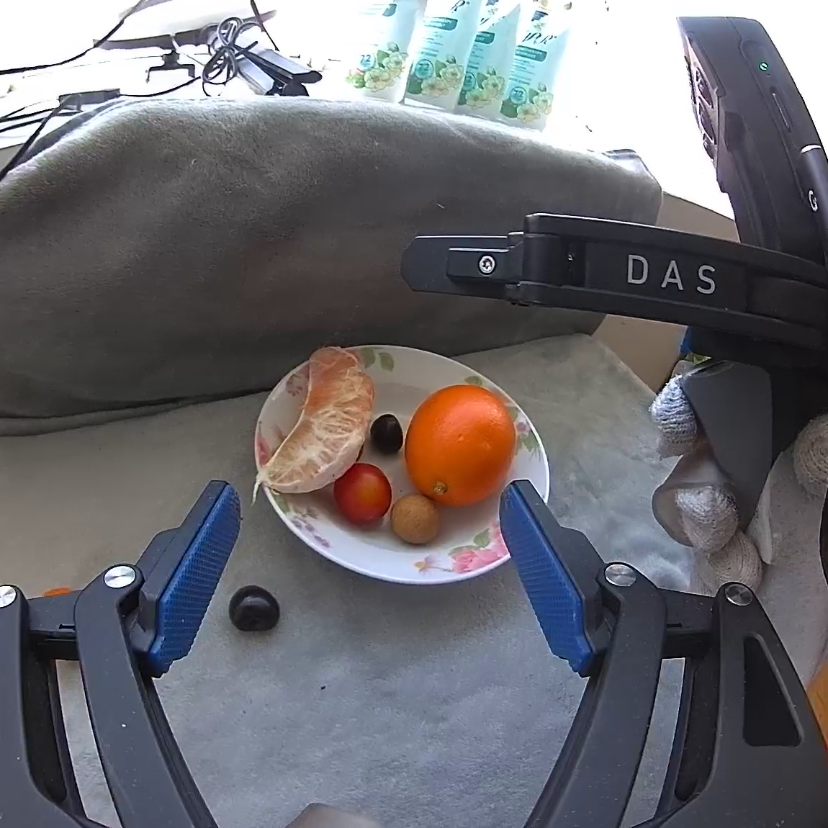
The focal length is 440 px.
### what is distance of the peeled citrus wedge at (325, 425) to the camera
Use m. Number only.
0.229

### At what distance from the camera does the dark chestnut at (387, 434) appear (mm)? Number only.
271

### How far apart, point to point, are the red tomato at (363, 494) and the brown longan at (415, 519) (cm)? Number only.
3.1

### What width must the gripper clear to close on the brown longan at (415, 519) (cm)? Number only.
2.6

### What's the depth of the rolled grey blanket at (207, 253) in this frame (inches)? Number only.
8.3

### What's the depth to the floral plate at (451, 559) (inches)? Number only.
8.3

